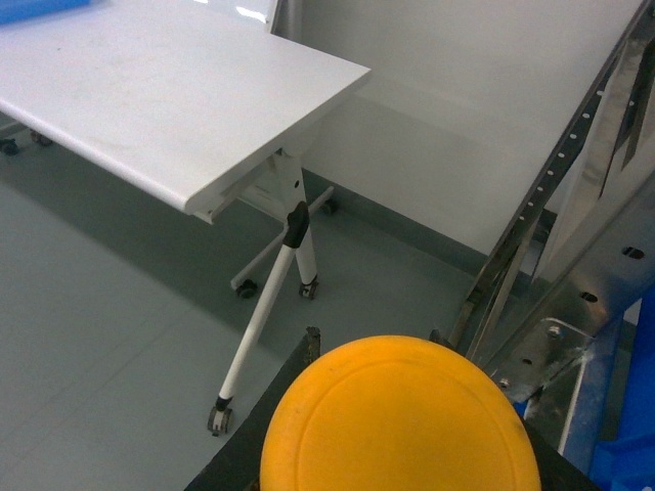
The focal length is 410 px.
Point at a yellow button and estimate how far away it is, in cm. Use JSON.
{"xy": [392, 413], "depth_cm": 6.5}
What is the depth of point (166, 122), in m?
0.60
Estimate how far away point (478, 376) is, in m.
0.07
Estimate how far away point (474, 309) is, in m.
1.24
